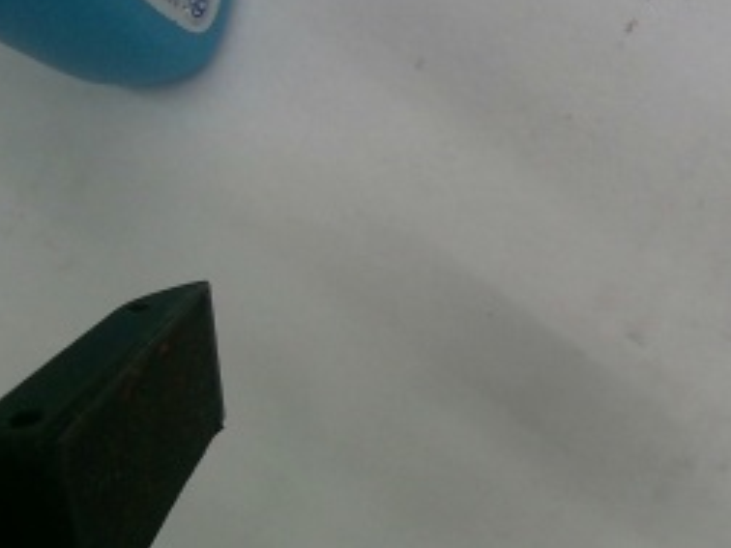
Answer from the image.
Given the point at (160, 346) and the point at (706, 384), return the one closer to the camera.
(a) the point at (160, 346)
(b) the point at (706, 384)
(a) the point at (160, 346)
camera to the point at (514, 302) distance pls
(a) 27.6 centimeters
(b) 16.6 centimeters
(b) 16.6 centimeters
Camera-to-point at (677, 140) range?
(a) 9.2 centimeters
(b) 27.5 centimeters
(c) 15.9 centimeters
(c) 15.9 centimeters
